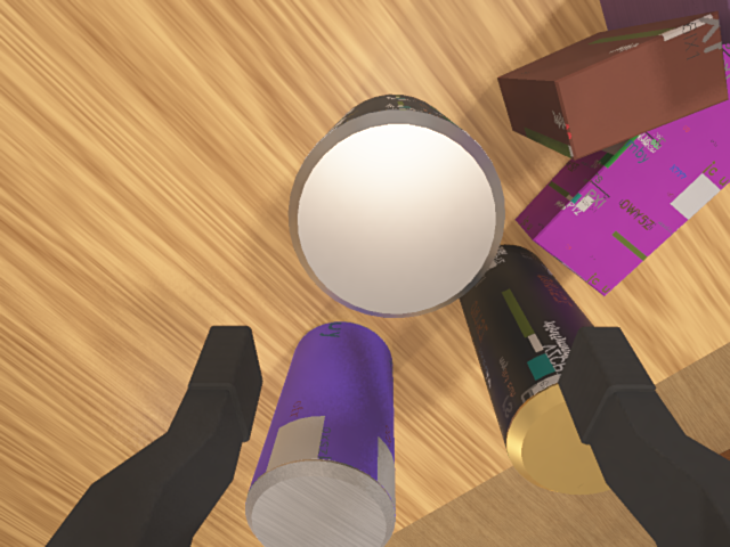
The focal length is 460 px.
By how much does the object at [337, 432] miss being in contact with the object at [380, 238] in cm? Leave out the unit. 6.4
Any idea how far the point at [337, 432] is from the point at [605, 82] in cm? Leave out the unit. 17.0
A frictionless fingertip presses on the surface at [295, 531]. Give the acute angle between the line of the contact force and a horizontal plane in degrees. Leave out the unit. 90
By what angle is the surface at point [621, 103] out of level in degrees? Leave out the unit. 0
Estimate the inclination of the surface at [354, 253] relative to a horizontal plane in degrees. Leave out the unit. 0
